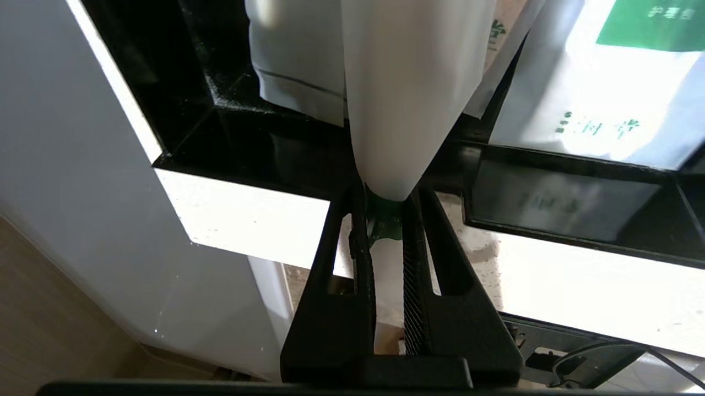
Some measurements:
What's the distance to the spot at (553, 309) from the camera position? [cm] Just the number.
23.6
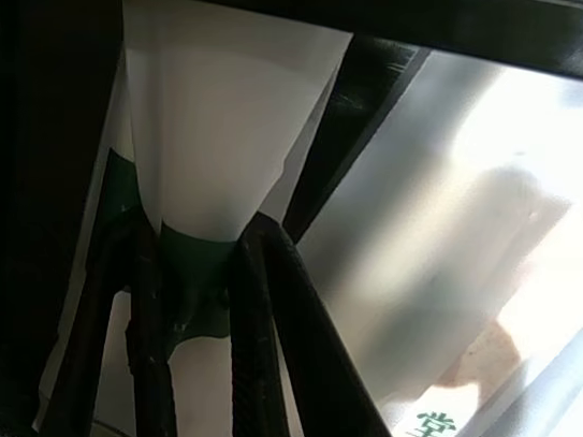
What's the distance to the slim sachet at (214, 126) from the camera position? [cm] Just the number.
10.3
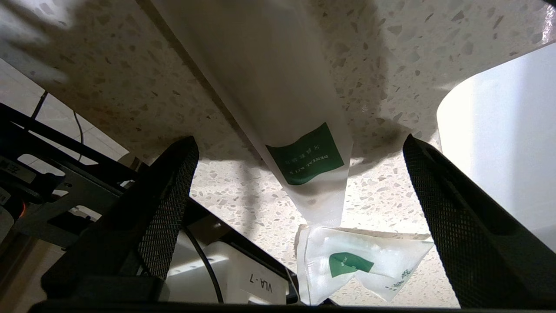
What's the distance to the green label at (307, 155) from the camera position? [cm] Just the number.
12.0
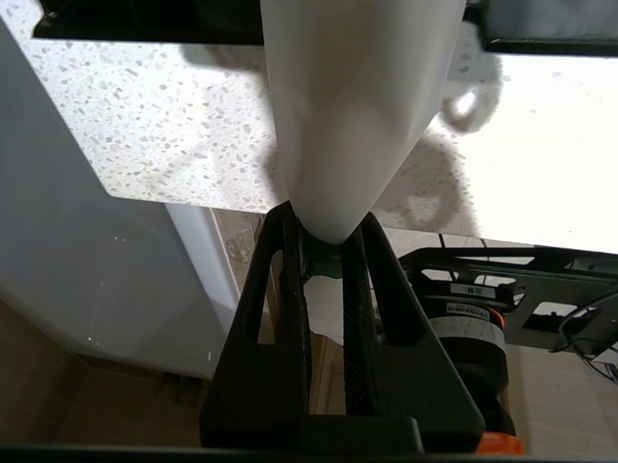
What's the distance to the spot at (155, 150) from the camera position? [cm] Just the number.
22.8
